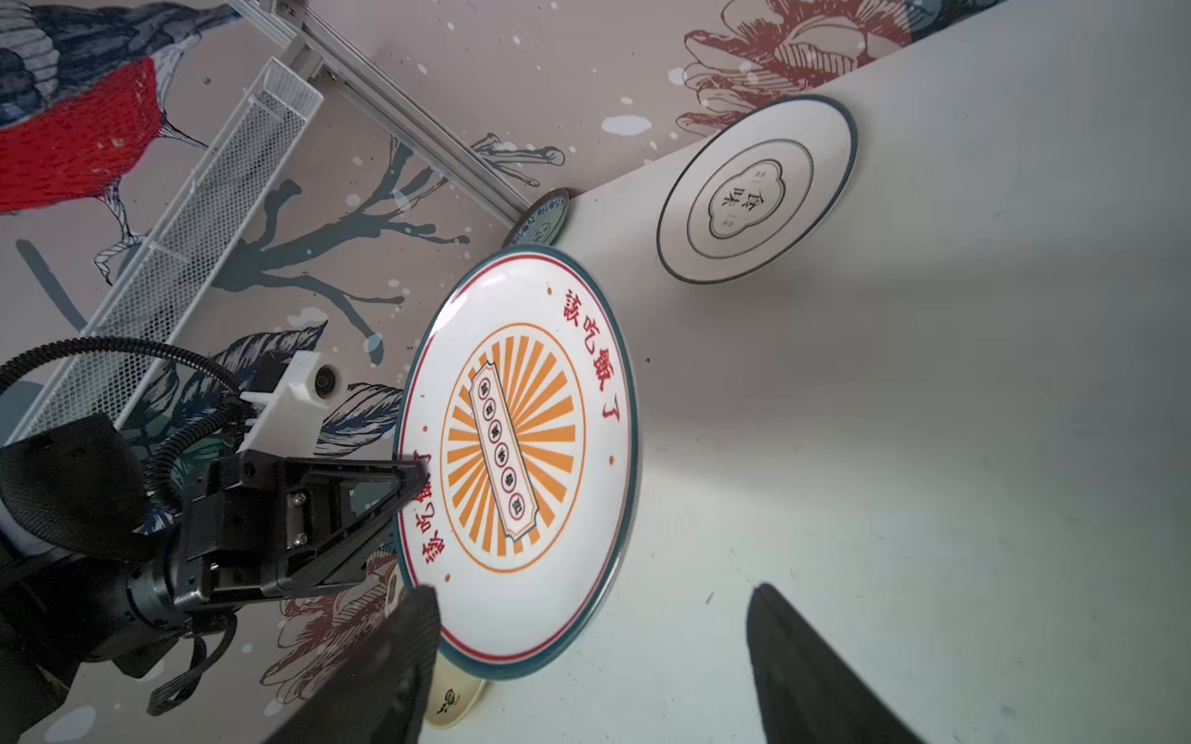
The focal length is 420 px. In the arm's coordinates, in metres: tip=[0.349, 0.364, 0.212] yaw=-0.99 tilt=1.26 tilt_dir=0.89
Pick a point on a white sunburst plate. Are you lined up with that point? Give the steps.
White sunburst plate: pixel (518, 416)
Spot straight below the gripper: (859, 659)
Error right in the image ≈ -0.071 m
Error up in the image ≈ 0.087 m
Image right, in the arm's axes = (cos(yaw), sin(yaw)) = (cos(-0.99), sin(-0.99)) = (0.549, -0.836)
Image up, in the arm's axes = (-sin(yaw), cos(yaw)) = (0.836, 0.549)
Move = error right × image right + error up × image up = -0.071 × (0.549, -0.836) + 0.087 × (0.836, 0.549) = (0.034, 0.107) m
New position = tip + move = (0.349, 0.364) + (0.034, 0.107) = (0.383, 0.471) m
Distance to move = √(0.034² + 0.107²) = 0.112 m
Lined up (within 0.02 m)? 0.112 ≥ 0.02, so no
